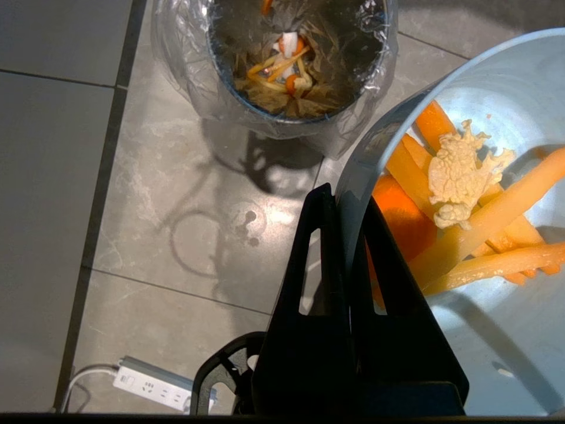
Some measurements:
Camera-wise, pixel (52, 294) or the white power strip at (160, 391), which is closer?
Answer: Pixel (52, 294), I think.
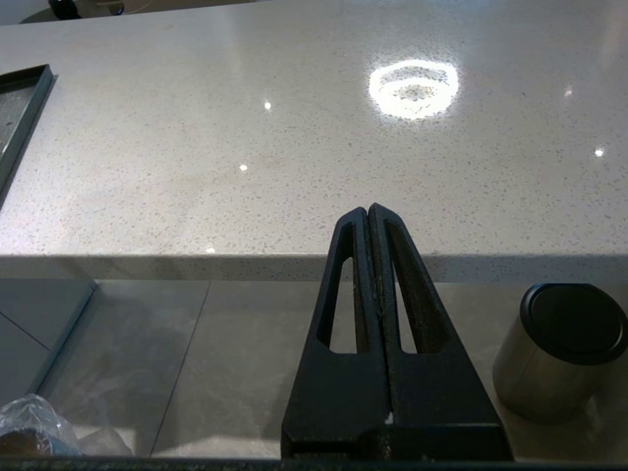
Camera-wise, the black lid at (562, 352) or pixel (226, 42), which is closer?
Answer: Pixel (226, 42), I think.
